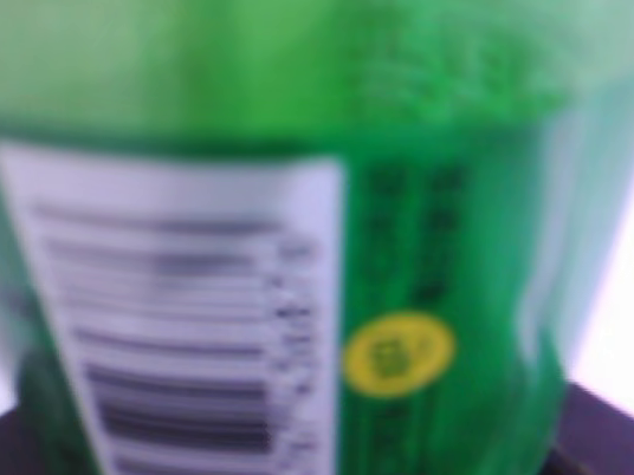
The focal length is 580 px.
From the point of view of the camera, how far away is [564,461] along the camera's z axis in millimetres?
64

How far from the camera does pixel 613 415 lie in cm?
7.4

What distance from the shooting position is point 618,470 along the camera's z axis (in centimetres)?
6.2

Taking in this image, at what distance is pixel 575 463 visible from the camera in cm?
6.3

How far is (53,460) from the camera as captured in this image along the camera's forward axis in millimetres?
66

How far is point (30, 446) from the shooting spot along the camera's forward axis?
69 mm
